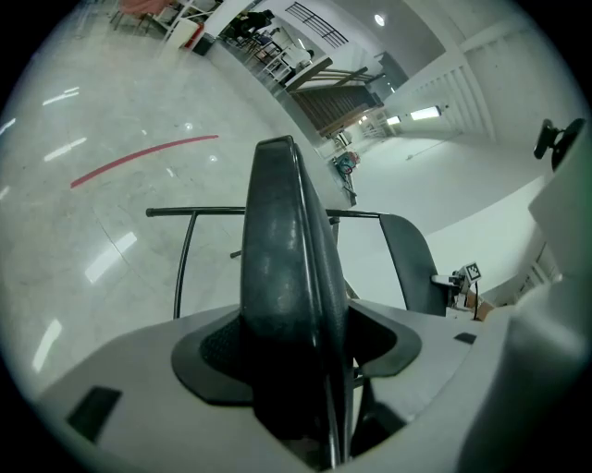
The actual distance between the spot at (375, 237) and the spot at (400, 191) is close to eighty-three centimetres.
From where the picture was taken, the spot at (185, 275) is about forty-three centimetres away.
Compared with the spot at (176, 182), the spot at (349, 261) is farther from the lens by sixty-nine centimetres.
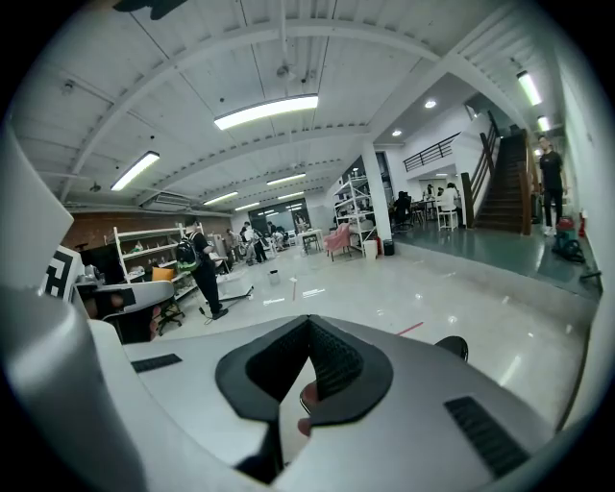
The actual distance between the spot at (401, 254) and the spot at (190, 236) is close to three hundred seventy-nine centimetres.
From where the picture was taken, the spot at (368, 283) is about two hundred nine centimetres away.
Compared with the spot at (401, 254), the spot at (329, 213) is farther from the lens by two hundred fifteen centimetres.
